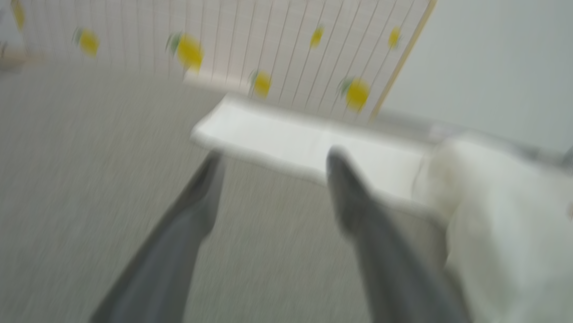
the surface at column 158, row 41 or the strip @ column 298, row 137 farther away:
The surface at column 158, row 41
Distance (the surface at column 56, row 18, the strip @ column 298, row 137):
93.3 centimeters
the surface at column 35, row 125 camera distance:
22.1 centimeters
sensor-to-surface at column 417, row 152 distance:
36.8 centimeters
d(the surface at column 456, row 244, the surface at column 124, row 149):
30.1 centimeters
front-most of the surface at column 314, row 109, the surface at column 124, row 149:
The surface at column 124, row 149
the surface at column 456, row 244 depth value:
23.1 centimeters
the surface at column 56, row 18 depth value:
70.9 centimeters
